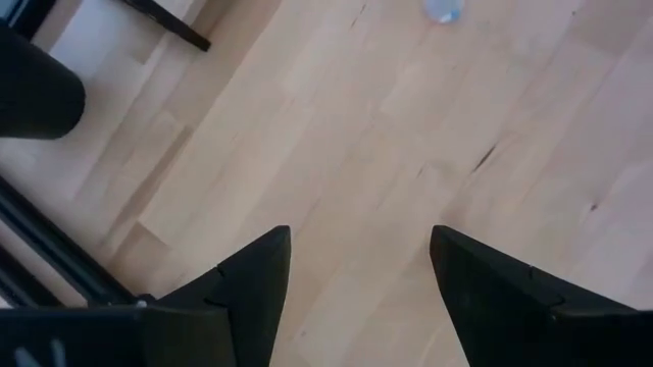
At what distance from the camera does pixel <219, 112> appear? It's roughly 12.7 inches from the lens.
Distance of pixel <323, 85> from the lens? I'd say 12.0 inches.
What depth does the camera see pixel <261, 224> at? About 11.9 inches from the camera.
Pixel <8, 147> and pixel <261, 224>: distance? Roughly 12.3 inches in a straight line.
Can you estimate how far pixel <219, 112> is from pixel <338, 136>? Close to 4.7 inches.
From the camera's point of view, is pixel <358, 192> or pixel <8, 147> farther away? Pixel <8, 147>, it's more distant.
